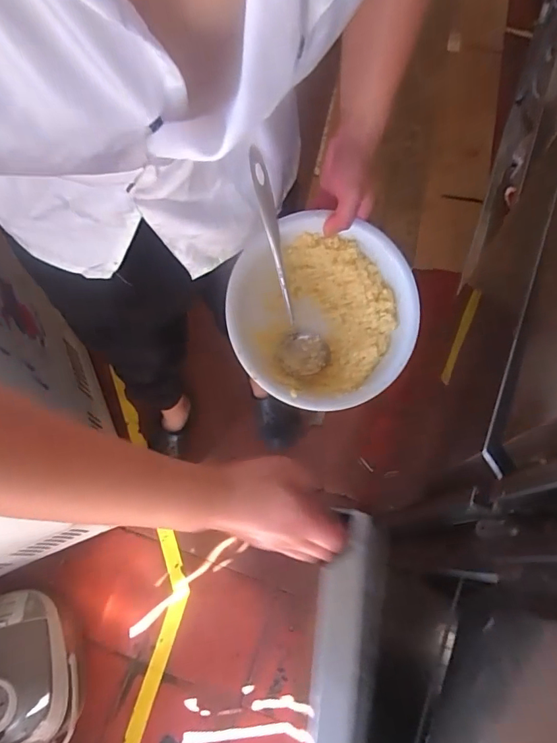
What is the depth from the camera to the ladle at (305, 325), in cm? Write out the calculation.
Opposite edges: (260, 152), (293, 378)
True size across the line of sight ≈ 28.5 cm
Size in pixels = √((293 − 260)² + (378 − 152)²) = 228 px
Focal length ≈ 450 px
Depth = focal length × true size ÷ size in pixels = 450 × 28.5 ÷ 228 = 56.2 cm
